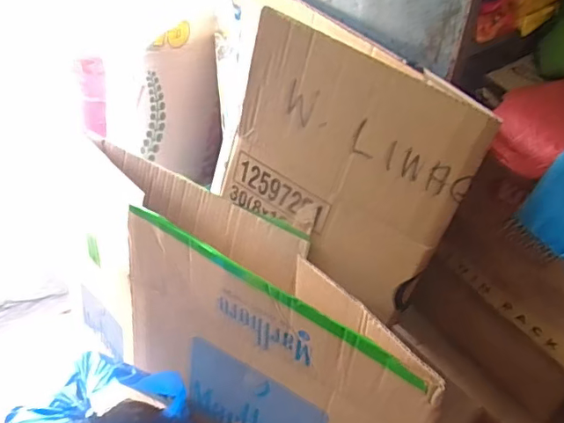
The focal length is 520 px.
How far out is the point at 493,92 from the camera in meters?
0.573

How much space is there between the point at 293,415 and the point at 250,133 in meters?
0.368

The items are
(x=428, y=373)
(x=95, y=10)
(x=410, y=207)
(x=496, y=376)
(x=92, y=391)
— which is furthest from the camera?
(x=95, y=10)

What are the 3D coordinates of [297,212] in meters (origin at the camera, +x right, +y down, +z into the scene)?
(0.022, 0.005, 0.665)

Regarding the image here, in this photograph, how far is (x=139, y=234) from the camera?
696 millimetres

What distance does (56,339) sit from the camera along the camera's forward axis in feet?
3.209

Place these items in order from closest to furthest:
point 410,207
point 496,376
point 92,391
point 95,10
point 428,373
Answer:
point 428,373 → point 410,207 → point 92,391 → point 496,376 → point 95,10

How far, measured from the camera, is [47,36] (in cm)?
117.9

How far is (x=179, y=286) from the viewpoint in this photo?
0.684 m

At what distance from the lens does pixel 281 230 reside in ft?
2.225

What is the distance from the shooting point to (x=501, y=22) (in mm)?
537

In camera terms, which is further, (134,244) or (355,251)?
(134,244)

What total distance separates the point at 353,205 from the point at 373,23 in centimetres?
20.9

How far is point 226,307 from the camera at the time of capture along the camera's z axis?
0.641 metres

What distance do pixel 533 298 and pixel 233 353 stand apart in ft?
1.275

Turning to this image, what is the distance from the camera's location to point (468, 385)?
0.733m

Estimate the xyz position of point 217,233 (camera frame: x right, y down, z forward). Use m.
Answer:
(-0.089, 0.036, 0.743)

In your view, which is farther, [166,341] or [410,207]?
[166,341]

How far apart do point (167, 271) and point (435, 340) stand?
1.388 feet

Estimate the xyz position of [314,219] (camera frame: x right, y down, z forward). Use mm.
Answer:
(43, 14, 652)

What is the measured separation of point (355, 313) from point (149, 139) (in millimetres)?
915

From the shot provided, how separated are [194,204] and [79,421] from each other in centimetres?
32.4

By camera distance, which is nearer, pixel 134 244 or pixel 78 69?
pixel 134 244
